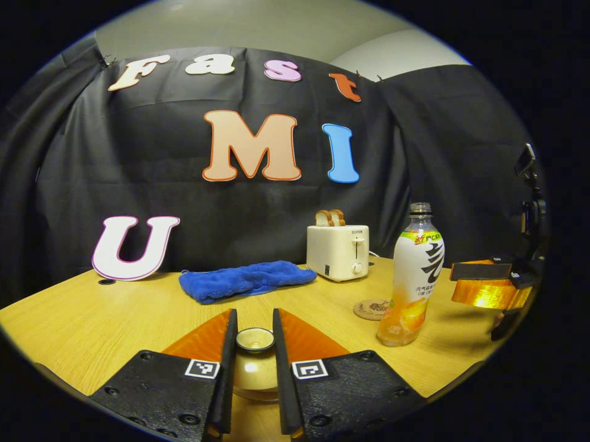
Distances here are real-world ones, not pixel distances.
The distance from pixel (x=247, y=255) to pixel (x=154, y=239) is 32.8 cm.
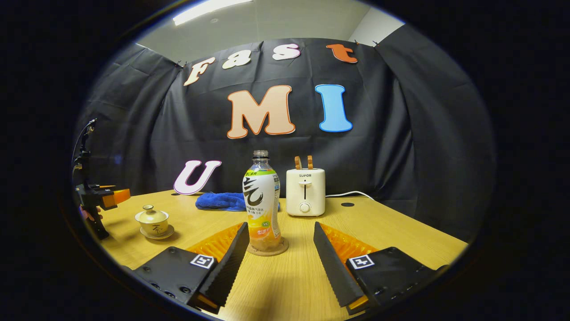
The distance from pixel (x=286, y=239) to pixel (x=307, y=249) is 6.4 cm.
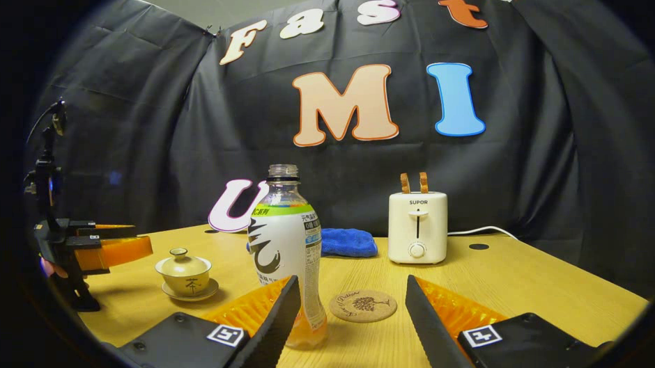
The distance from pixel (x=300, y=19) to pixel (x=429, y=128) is 103.6 cm.
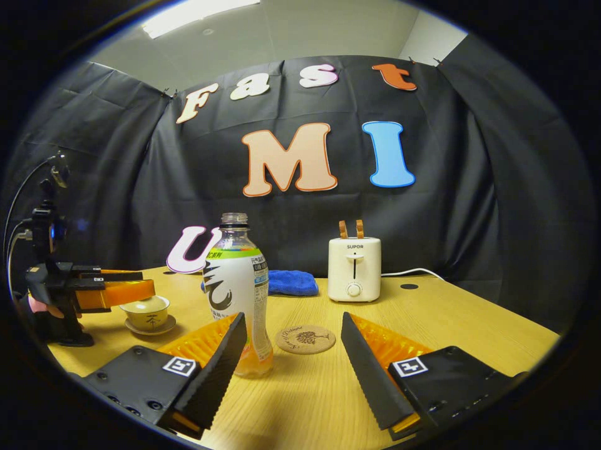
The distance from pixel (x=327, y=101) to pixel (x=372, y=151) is 37.5 cm.
